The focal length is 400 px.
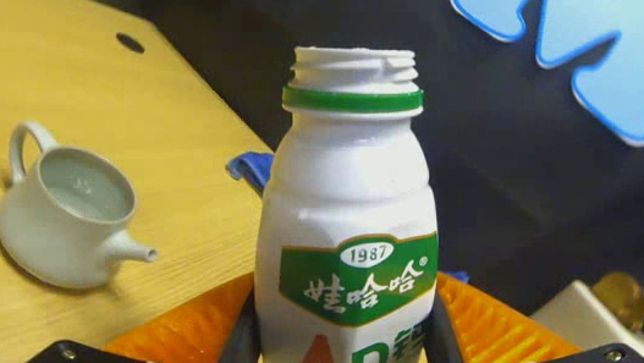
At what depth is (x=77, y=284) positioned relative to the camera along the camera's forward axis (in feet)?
0.621

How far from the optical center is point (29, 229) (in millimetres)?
162

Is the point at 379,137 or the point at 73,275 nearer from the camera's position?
the point at 379,137

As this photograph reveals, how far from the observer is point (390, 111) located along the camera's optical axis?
0.302ft

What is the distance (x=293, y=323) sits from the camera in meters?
0.108

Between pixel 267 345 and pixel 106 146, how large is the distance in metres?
0.313

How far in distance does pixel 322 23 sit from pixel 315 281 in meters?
0.521

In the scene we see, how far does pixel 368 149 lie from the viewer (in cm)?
9.6

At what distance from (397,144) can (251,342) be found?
0.084m

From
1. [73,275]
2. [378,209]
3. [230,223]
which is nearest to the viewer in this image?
[378,209]

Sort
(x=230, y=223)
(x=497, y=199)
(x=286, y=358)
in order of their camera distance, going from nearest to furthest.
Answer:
(x=286, y=358)
(x=230, y=223)
(x=497, y=199)

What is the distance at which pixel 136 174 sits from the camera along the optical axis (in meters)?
0.350

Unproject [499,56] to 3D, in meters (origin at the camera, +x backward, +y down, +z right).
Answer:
(-0.453, -0.180, 0.237)

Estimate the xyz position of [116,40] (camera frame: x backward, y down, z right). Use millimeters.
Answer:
(-543, -246, -347)

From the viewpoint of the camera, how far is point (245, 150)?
561 mm

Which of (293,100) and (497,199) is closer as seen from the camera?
(293,100)

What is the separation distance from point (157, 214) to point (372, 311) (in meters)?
0.278

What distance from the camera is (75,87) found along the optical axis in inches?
14.75

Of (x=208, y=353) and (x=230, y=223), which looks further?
(x=230, y=223)

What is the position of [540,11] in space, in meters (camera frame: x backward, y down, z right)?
(-0.419, -0.248, 0.299)

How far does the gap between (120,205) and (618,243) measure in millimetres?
602

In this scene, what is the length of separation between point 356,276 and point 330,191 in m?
0.025

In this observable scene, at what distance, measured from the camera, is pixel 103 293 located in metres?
0.220
